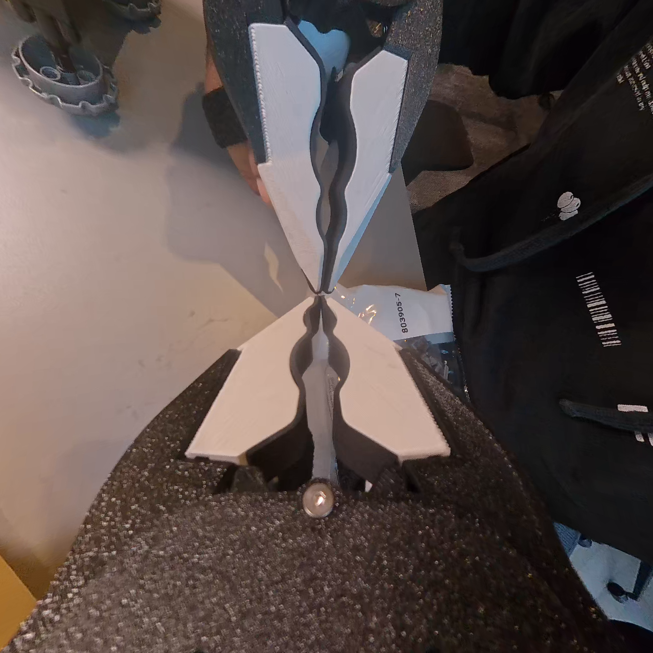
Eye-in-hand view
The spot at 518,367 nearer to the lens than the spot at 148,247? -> no
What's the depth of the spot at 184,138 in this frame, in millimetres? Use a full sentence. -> Measured from the camera, the spot at 184,138 is 173 millimeters away.
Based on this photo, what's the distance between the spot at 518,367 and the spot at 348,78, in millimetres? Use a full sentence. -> The distance of the spot at 518,367 from the spot at 348,78 is about 211 millimeters.
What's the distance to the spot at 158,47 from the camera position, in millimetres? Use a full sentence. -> In this image, the depth of the spot at 158,47 is roughly 174 millimeters.
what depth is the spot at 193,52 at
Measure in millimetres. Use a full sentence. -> The camera sees the spot at 193,52 at a depth of 184 millimeters.
